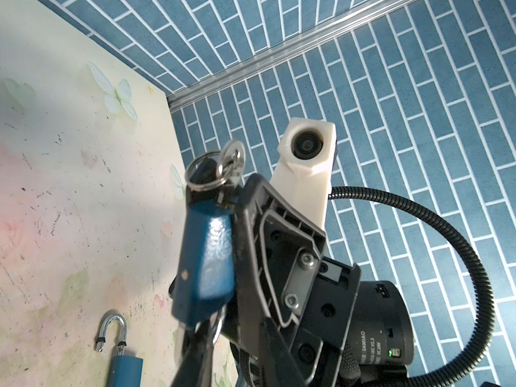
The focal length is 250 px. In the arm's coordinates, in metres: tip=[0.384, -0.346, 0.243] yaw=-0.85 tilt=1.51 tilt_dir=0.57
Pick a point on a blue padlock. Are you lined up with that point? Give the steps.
Blue padlock: pixel (126, 366)
Spot straight below the gripper: (232, 329)
Offset right in the picture ~ 0.178 m, ignoring height (the point only appears left of the landing spot because of the viewpoint)
Offset up in the picture ~ 0.080 m, ignoring height (the point only appears below the landing spot because of the viewpoint)
Picture right, in the arm's axes = (cos(yaw), sin(yaw)) = (cos(-0.85), sin(-0.85)) = (0.660, -0.751)
Picture up, in the arm's axes = (-sin(yaw), cos(yaw)) = (0.751, 0.660)
Move = offset right * picture right + offset up * picture up = 0.178 * (0.660, -0.751) + 0.080 * (0.751, 0.660) = (0.178, -0.081) m
Target = tip + move = (0.384, -0.346) + (0.178, -0.081) = (0.562, -0.427) m
Length of the move = sqrt(0.178**2 + (-0.081)**2) = 0.196 m
Lined up (within 0.02 m)? 0.196 >= 0.02, so no
